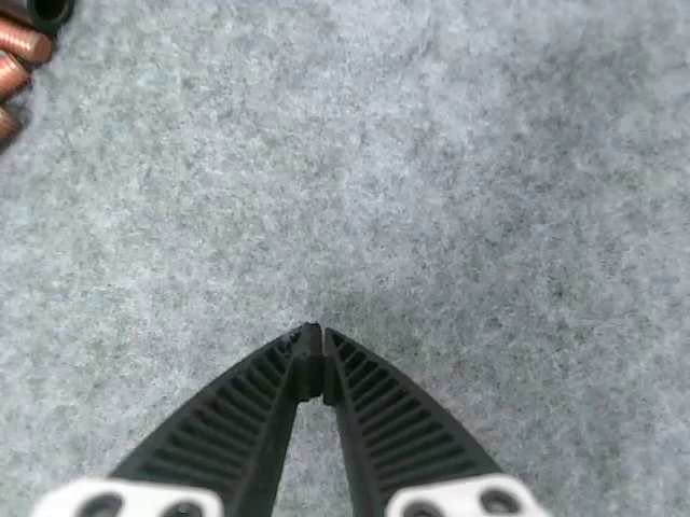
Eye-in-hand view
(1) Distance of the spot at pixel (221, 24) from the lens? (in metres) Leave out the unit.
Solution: 0.147
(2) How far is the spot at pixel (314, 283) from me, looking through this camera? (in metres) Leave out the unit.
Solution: 0.139
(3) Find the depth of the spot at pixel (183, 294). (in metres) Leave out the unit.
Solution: 0.139
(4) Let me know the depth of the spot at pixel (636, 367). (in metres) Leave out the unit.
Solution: 0.137
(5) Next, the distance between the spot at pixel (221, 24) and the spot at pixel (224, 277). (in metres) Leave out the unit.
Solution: 0.076
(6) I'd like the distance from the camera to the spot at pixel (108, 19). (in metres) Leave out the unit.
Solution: 0.147
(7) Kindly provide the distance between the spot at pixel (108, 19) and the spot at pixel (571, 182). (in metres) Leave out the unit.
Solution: 0.146
